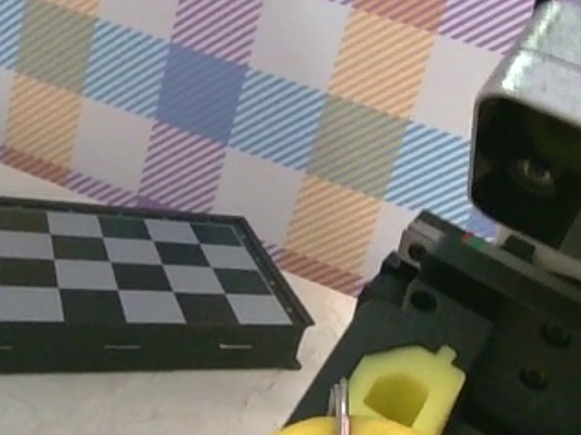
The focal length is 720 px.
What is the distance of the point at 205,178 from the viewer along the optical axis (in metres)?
0.787

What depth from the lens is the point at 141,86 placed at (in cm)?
78.0

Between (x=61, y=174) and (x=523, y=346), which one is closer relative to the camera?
(x=523, y=346)

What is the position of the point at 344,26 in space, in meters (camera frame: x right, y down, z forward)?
(0.054, -0.188, 0.697)

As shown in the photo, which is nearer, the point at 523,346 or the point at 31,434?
the point at 523,346

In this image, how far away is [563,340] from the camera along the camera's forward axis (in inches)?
6.00

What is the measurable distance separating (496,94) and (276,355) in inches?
17.38

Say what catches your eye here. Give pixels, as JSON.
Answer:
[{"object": "keyring", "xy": [342, 421]}]

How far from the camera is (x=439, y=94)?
0.688 m

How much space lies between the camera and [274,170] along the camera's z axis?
0.761 m

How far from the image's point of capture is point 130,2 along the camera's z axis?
757 mm

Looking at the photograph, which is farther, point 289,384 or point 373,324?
point 289,384

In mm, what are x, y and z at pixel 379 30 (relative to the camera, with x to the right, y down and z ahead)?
(87, -182, 688)

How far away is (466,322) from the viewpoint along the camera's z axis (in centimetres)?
15.1

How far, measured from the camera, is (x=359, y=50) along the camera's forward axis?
2.293 feet

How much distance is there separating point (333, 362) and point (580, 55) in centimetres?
7.5

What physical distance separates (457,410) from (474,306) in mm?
32

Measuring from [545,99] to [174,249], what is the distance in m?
0.500
